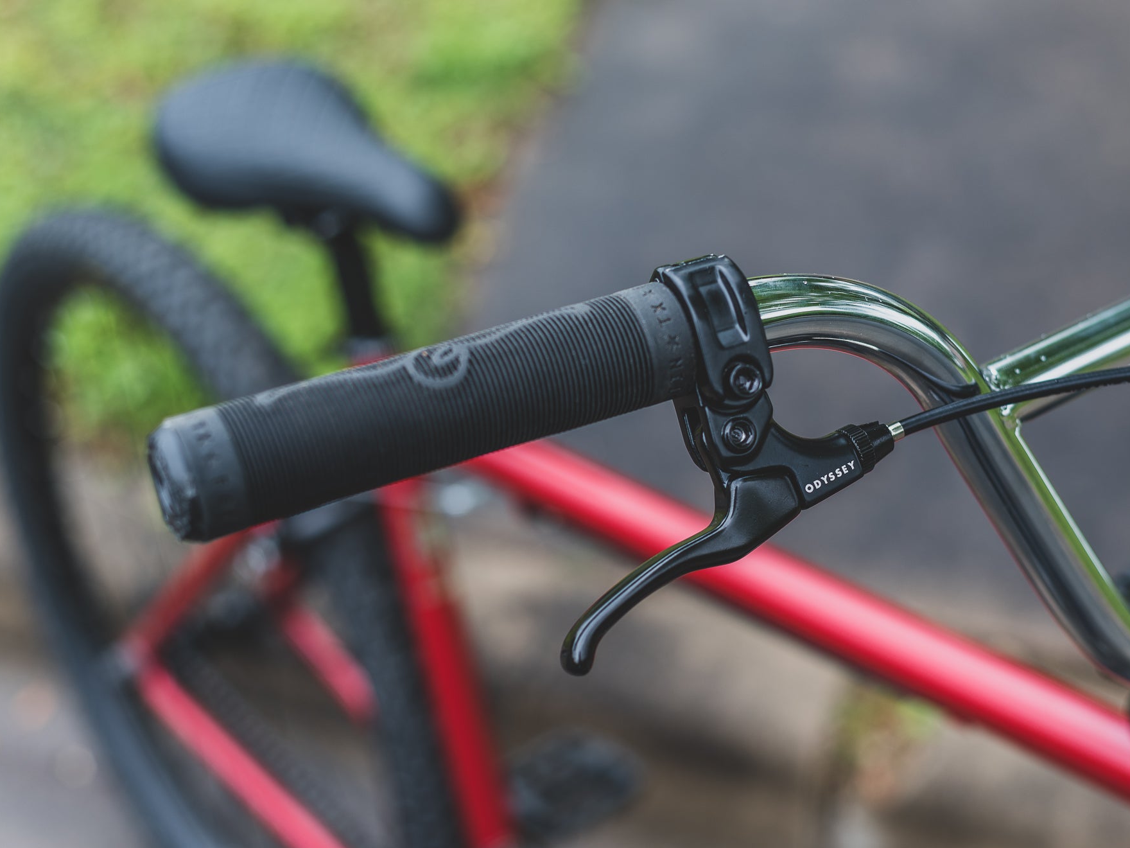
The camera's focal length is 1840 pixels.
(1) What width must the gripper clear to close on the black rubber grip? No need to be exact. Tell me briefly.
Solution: roughly 3 cm
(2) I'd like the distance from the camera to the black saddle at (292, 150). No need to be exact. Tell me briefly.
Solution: Estimated at 88 cm.
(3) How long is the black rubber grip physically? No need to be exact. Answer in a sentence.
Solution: I'd guess 13 cm.
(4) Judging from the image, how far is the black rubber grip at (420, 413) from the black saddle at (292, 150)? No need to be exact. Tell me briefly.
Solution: Around 47 cm, point to point.
